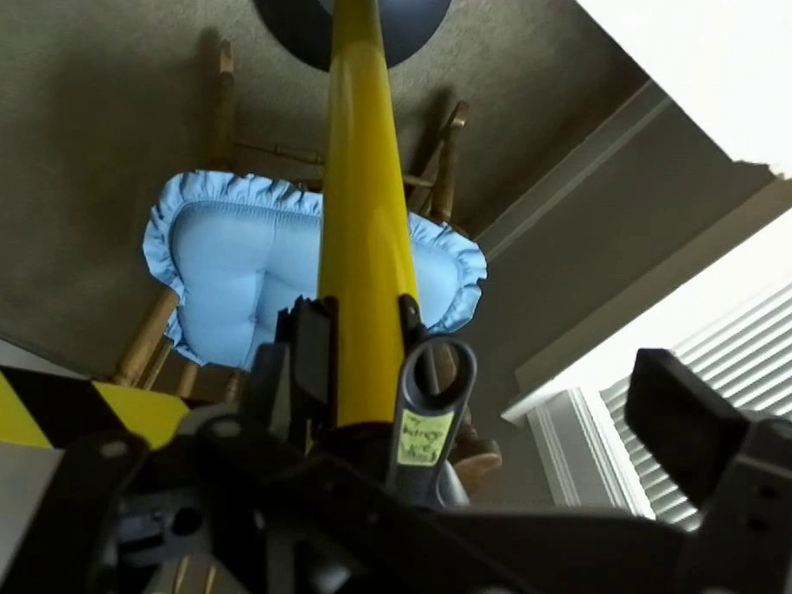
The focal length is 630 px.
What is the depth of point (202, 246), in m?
0.897
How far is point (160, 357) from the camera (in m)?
1.011
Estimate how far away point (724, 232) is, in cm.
88.3
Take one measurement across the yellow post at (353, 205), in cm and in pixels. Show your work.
Physical span ≈ 5.6 cm
Endpoints: (325, 209), (404, 199)
Span in the image = √((404 - 325)² + (209 - 199)²) = 80 px
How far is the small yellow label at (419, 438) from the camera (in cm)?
21.9
